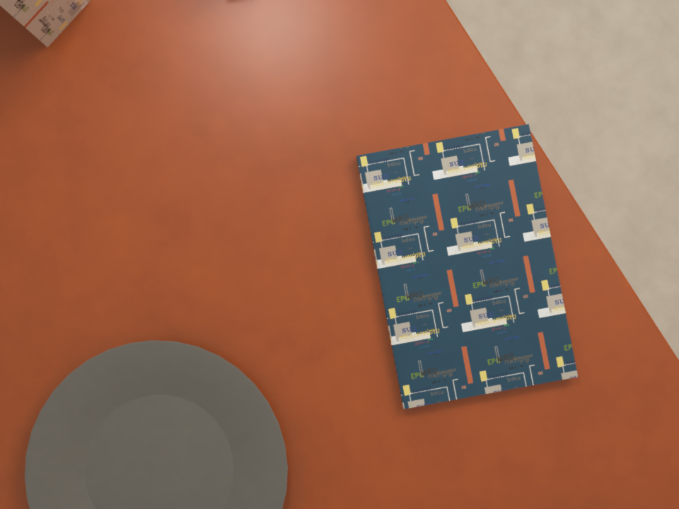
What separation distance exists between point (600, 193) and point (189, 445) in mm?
998

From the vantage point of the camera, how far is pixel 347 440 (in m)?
1.005

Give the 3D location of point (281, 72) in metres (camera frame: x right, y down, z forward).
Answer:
(-0.055, -0.173, 1.023)

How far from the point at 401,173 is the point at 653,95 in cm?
92.0

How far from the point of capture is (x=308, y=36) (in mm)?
1025

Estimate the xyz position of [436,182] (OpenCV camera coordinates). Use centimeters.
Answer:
(9.0, -6.8, 100.6)

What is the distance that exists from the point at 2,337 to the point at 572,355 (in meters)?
0.532

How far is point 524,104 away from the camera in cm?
178.0

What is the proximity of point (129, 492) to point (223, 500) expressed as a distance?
0.287 feet

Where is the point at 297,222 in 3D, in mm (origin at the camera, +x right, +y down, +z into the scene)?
(-40, -30, 1016)

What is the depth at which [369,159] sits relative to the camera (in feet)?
3.305

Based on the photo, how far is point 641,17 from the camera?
5.863 ft

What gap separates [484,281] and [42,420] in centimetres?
42.7

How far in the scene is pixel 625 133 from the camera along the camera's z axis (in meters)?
1.777

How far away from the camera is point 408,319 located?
1.000m

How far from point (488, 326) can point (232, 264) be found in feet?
0.807

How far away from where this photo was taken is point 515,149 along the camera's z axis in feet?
3.306

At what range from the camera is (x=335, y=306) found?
101.2 centimetres
